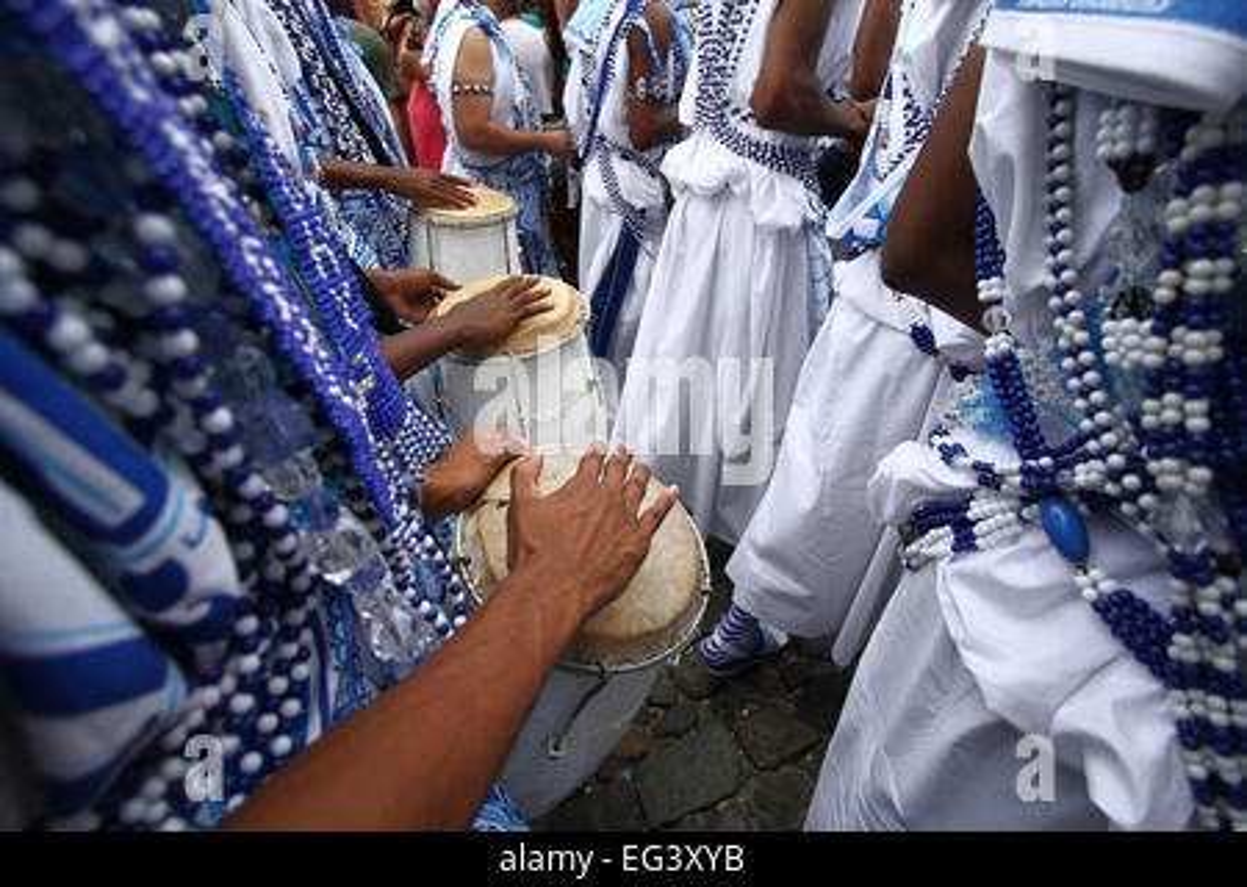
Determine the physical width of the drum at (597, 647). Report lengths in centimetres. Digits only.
23.6
